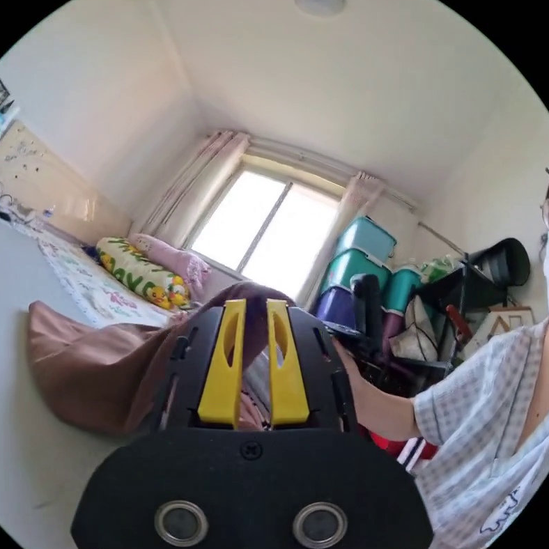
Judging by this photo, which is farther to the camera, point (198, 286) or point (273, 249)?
point (273, 249)

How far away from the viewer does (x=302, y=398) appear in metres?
0.062

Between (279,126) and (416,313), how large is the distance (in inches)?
88.97

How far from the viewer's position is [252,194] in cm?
219.9

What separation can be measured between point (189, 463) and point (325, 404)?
0.162 ft

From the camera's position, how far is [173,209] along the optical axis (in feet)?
6.105

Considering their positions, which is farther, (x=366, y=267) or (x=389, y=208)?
(x=389, y=208)

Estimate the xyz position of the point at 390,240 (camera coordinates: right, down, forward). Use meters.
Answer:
(0.840, -0.260, 1.283)

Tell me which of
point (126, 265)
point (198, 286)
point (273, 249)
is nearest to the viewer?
point (126, 265)

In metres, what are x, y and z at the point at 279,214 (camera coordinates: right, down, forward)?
(0.062, -0.664, 2.111)

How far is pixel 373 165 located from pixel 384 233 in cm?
111.6

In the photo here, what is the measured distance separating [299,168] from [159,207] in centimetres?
161.8

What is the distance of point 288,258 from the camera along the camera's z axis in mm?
1976

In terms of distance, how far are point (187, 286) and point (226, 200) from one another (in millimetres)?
1241

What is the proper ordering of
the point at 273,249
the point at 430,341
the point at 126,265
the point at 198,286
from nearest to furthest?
the point at 430,341
the point at 126,265
the point at 198,286
the point at 273,249

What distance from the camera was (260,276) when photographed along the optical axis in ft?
6.382

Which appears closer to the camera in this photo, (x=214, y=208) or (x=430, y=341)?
(x=430, y=341)

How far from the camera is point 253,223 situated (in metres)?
2.102

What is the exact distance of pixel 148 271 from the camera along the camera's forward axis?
1156 mm

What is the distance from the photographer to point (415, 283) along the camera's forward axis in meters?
1.055

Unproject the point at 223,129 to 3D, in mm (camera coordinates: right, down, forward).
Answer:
(-623, -1970, 2184)

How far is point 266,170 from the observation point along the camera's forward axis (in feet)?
7.453

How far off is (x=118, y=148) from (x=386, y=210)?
277.6cm
